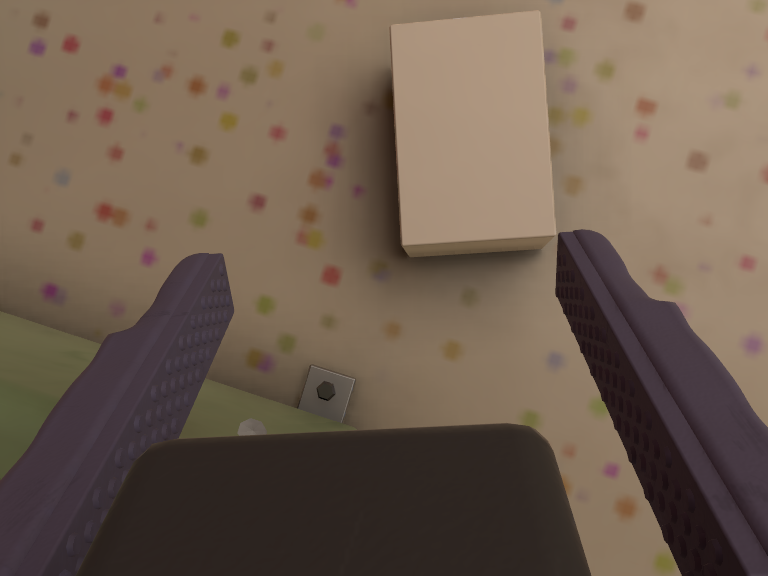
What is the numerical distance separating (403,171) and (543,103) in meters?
0.060

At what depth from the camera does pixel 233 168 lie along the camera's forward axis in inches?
12.48

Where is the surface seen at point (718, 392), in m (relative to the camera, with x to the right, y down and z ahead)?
(0.050, 0.016, 0.102)

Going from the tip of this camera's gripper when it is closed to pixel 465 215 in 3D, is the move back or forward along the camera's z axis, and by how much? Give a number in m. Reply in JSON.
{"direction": "forward", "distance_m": 0.095}

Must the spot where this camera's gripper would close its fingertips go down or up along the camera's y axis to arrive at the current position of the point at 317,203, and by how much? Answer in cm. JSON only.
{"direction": "up", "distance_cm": 3.5}

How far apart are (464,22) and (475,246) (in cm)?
8.9

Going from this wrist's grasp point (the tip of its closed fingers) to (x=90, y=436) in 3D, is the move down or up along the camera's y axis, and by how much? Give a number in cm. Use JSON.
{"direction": "down", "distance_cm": 2.7}

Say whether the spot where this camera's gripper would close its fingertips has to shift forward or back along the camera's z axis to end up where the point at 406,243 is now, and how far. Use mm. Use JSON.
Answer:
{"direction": "forward", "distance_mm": 97}

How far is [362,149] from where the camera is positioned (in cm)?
31.1

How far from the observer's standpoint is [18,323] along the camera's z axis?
0.949 feet

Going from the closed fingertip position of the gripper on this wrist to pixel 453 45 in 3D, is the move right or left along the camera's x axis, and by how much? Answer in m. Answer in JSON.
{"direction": "right", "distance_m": 0.026}

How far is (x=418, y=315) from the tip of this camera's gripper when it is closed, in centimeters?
13.6

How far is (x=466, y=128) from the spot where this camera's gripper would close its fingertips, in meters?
0.118

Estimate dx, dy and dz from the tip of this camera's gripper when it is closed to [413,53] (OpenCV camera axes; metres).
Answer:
(0.010, -0.090, 0.102)

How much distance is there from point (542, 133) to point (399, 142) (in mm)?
56

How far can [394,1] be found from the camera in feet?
1.030

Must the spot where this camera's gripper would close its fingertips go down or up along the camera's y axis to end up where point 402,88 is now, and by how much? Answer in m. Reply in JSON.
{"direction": "up", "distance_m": 0.075}

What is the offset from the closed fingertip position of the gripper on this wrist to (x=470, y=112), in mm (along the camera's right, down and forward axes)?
(32, -65, 98)

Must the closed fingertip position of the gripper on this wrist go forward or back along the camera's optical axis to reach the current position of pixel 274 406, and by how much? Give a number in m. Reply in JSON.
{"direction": "forward", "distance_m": 0.109}

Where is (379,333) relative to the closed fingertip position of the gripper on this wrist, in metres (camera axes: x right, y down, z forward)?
(-0.004, 0.024, 0.136)
